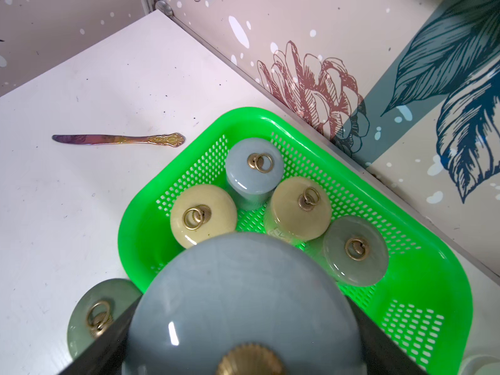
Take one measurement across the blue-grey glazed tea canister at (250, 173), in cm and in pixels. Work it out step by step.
Real size ≈ 7.6 cm
Edges: (226, 177), (283, 170)
Apparent size = sqrt((283 - 226)^2 + (177 - 170)^2) = 57 px
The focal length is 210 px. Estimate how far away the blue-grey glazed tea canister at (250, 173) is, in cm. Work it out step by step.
Depth = focal length * real size / apparent size = 210 * 7.6 / 57 = 28.0 cm
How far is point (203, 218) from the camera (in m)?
0.244
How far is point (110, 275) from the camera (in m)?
0.307
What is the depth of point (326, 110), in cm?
41.9
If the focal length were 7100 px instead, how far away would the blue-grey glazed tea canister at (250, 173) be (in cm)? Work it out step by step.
Depth = focal length * real size / apparent size = 7100 * 7.6 / 57 = 946.7 cm
